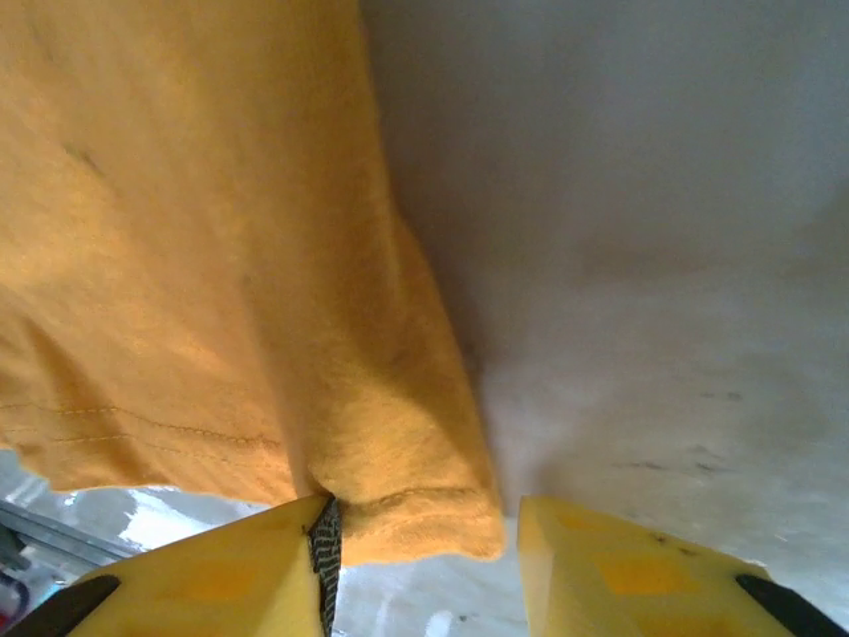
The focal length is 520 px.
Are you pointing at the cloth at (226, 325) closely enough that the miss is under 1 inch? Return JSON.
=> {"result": false}
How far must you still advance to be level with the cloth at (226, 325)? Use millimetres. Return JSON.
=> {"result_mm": 13}
